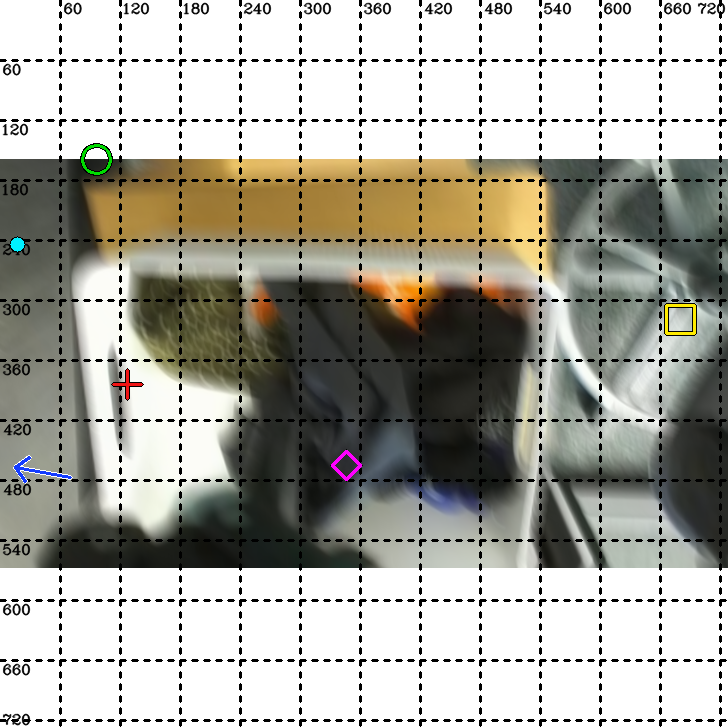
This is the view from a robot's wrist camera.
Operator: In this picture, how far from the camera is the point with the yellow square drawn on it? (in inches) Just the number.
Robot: 45.9
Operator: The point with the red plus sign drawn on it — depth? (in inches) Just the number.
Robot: 26.1
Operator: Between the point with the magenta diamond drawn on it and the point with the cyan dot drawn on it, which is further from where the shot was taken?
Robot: point with the cyan dot drawn on it
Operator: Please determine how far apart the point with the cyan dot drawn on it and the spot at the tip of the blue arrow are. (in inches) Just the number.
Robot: 12.7
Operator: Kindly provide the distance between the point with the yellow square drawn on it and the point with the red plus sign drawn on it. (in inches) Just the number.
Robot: 35.5
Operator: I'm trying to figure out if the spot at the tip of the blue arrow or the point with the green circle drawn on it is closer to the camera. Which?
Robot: spot at the tip of the blue arrow
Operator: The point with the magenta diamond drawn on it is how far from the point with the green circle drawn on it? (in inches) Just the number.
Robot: 33.3
